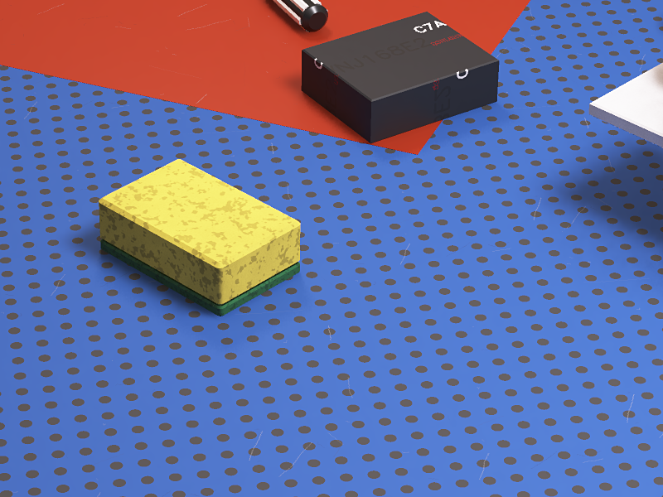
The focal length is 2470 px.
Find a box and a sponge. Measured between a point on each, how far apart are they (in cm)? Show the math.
Box: at (399, 76), depth ≈ 136.9 cm
Sponge: at (200, 236), depth ≈ 122.5 cm
Offset in the image plane ≈ 13.6 cm
Depth offset = 136.9 − 122.5 = 14.4 cm
Total distance = √(offset in the image plane² + depth offset²) = √(13.6² + 14.4²) = 19.8 cm
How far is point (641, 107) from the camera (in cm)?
126.1
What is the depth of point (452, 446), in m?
1.136
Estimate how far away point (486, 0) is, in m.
1.508
